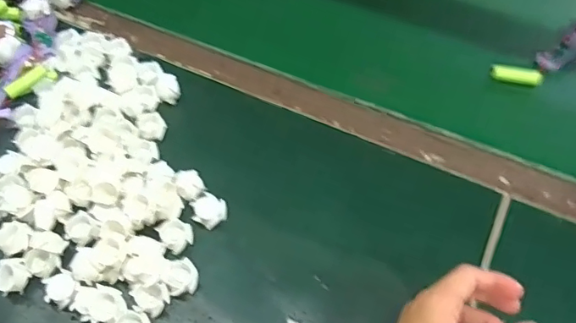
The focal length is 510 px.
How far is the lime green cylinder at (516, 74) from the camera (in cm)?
57.4
